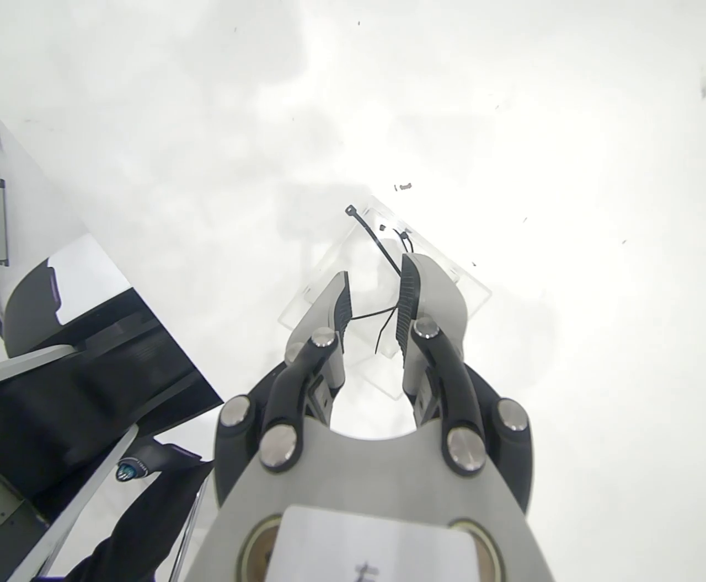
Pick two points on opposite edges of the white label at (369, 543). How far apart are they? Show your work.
Real span ≈ 3.5 cm
Opposite edges: (276, 543), (474, 543)
Span in the image = 474 - 276 = 198 px
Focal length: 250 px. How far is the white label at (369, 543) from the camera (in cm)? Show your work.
Depth = focal length * real span / span in the image = 250 * 3.5 / 198 = 4.4 cm
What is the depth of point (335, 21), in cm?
15.1
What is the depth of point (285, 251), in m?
0.180
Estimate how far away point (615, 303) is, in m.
0.191
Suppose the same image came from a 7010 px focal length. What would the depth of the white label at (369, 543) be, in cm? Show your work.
Depth = focal length * real span / span in the image = 7010 * 3.5 / 198 = 123.9 cm
